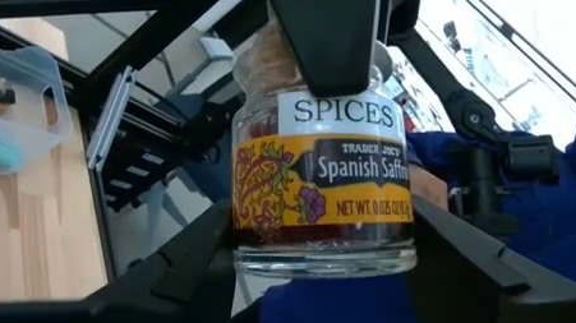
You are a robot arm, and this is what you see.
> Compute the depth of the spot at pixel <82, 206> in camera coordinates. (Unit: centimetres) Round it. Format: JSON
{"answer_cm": 50}
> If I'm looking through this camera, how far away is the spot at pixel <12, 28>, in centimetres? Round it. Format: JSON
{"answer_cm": 56}
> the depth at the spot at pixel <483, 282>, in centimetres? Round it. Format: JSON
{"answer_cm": 7}
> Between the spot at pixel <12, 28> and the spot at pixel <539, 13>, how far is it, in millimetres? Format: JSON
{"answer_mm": 3880}
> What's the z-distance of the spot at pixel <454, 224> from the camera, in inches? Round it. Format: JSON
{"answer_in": 3}
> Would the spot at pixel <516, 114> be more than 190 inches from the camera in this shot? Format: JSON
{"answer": false}
